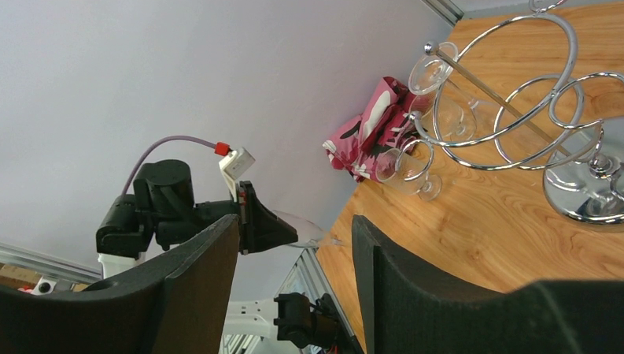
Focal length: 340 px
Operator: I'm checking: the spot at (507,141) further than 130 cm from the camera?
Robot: No.
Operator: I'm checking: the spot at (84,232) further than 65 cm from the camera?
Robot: Yes.
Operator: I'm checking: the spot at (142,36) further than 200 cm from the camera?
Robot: No.
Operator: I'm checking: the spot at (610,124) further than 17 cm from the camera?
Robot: Yes.
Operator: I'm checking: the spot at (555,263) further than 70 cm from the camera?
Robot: No.
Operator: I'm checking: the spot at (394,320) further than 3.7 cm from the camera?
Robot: Yes.
